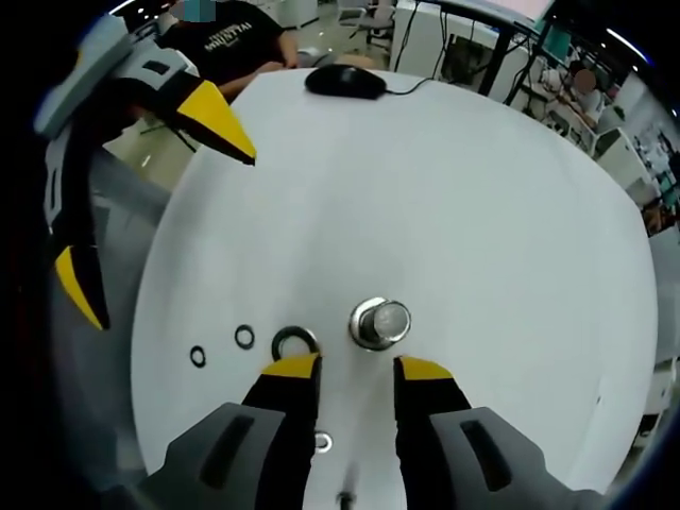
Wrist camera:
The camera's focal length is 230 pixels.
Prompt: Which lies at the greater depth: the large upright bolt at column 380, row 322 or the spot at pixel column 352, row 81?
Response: It's the spot at pixel column 352, row 81.

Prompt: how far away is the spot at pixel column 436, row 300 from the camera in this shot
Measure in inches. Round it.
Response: Around 6 in.

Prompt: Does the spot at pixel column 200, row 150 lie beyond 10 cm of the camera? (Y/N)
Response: Y

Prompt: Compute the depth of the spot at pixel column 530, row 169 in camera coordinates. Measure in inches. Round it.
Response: Its depth is about 8 in.

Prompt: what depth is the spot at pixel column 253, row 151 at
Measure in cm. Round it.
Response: Somewhere near 9 cm.

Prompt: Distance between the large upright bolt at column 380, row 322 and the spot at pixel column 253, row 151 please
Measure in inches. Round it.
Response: About 4 in, straight-line.

